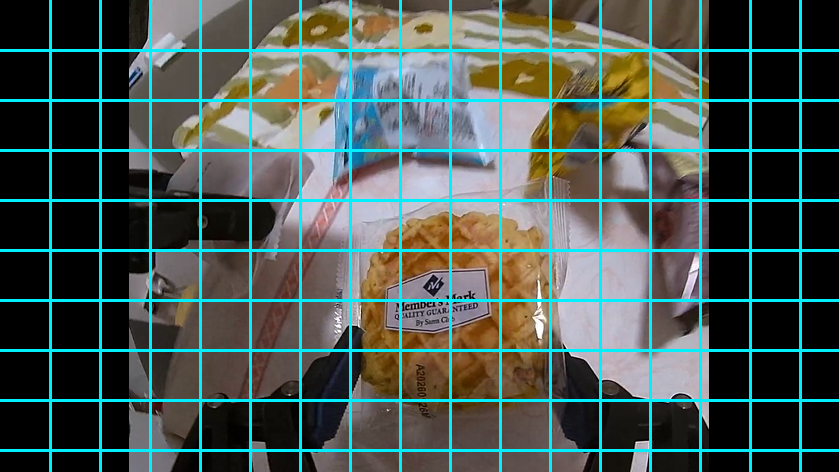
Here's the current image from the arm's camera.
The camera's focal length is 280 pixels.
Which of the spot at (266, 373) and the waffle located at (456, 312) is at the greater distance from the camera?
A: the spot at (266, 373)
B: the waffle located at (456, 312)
A

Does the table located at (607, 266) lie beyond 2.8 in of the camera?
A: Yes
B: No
A

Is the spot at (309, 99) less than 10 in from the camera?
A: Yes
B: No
B

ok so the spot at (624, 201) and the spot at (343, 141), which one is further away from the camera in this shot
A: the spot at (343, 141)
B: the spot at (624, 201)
A

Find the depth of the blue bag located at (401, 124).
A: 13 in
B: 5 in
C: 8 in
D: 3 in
C

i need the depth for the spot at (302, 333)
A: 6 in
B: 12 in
A

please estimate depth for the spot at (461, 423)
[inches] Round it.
5 in

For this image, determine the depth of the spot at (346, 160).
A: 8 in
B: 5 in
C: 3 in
A

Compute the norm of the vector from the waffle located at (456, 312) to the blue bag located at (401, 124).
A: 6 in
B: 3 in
A

